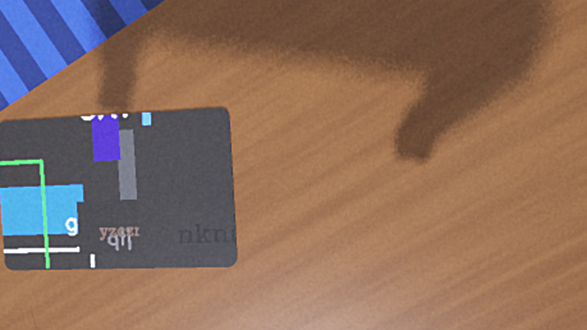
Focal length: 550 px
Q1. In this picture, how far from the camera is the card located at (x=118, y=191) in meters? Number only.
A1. 0.190

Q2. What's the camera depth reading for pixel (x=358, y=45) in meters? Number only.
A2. 0.180

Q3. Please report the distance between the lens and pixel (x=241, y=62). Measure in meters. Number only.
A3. 0.184

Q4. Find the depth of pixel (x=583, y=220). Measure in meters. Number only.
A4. 0.178

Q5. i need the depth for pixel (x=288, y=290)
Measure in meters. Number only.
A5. 0.188

